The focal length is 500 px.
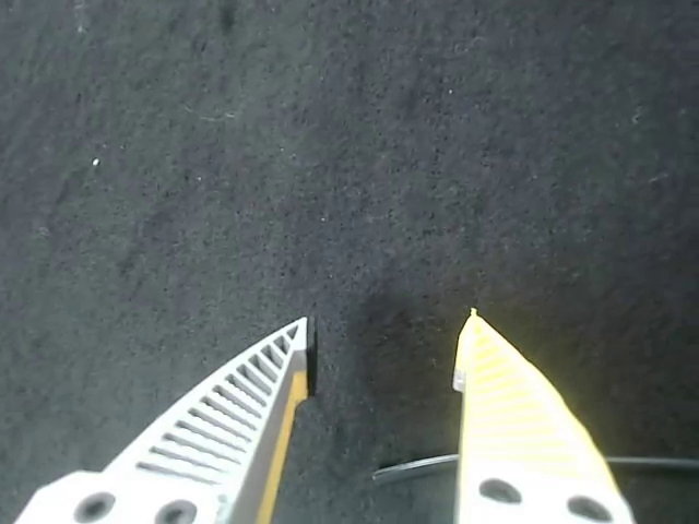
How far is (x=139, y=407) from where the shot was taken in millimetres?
156

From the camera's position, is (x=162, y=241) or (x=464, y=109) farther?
(x=162, y=241)

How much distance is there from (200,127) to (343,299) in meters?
0.07

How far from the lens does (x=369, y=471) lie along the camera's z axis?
0.14 m

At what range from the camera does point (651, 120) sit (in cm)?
12.3

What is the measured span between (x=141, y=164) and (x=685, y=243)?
0.15 metres

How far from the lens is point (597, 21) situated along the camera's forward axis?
0.13 m

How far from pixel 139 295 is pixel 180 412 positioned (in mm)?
74

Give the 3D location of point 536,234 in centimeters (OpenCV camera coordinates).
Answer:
(5.1, -0.5, 12.9)

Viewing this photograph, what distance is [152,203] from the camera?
0.514 feet

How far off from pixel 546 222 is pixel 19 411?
0.579 ft

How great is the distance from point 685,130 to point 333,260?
0.09m

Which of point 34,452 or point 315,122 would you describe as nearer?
point 315,122

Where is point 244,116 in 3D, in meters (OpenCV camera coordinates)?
(-0.028, -0.042, 0.150)

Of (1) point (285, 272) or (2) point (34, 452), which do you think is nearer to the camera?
(1) point (285, 272)

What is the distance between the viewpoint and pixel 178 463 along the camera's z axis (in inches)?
3.20

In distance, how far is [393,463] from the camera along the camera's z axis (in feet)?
0.45

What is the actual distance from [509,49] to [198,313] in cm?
11.6

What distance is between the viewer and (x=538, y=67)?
130 millimetres

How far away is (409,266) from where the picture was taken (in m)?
0.14

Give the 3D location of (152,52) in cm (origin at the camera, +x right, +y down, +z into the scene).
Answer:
(-5.9, -6.4, 15.8)
